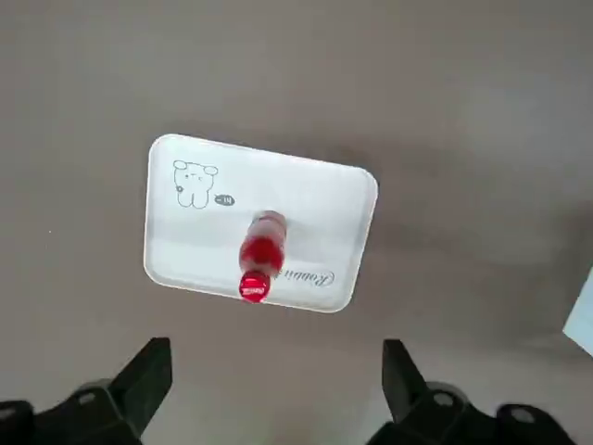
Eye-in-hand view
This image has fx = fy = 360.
### Tell me how long the white square tray is, end to end.
31.4 cm.

### Find the distance between the white square tray and the camera.
51.9 cm.

